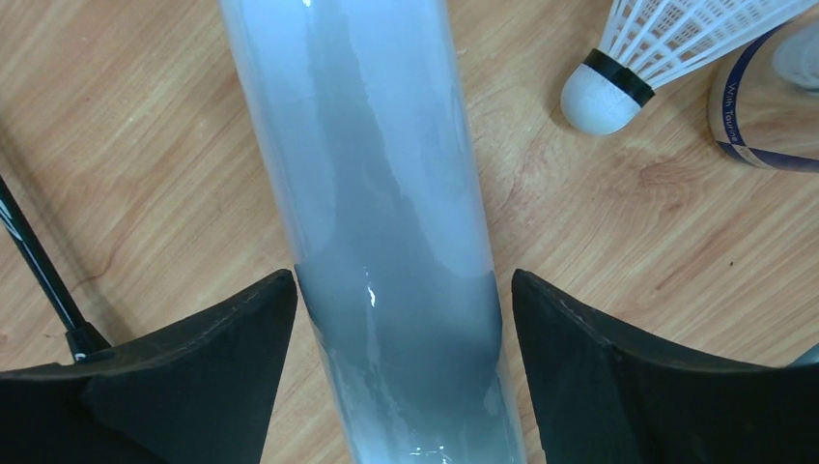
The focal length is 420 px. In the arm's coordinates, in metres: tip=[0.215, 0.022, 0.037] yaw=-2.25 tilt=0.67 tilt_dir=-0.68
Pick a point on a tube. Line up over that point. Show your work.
Tube: at (367, 173)
Going straight down, the gripper lands at: (388, 279)
Error right in the picture ~ -0.003 m
Error up in the picture ~ 0.041 m
Picture right, in the arm's axes = (cos(yaw), sin(yaw)) = (cos(-2.25), sin(-2.25)) = (-0.628, -0.778)
Picture up, in the arm's axes = (-sin(yaw), cos(yaw)) = (0.778, -0.628)
Move = error right * picture right + error up * picture up = -0.003 * (-0.628, -0.778) + 0.041 * (0.778, -0.628) = (0.034, -0.023) m
Target = tip + move = (0.215, 0.022) + (0.034, -0.023) = (0.249, -0.001) m
Distance to move = sqrt(0.034**2 + (-0.023)**2) = 0.041 m
Lined up before the move (within 0.02 m)? 0.041 >= 0.02, so no
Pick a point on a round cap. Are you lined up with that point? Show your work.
Round cap: at (772, 117)
Going straight down, the gripper lands at: (388, 279)
Error right in the picture ~ 0.125 m
Error up in the picture ~ 0.055 m
Picture right, in the arm's axes = (cos(yaw), sin(yaw)) = (cos(-2.25), sin(-2.25)) = (-0.628, -0.778)
Picture up, in the arm's axes = (-sin(yaw), cos(yaw)) = (0.778, -0.628)
Move = error right * picture right + error up * picture up = 0.125 * (-0.628, -0.778) + 0.055 * (0.778, -0.628) = (-0.036, -0.132) m
Target = tip + move = (0.215, 0.022) + (-0.036, -0.132) = (0.179, -0.110) m
Distance to move = sqrt((-0.036)**2 + (-0.132)**2) = 0.137 m
Lined up (within 0.02 m)? 0.137 >= 0.02, so no
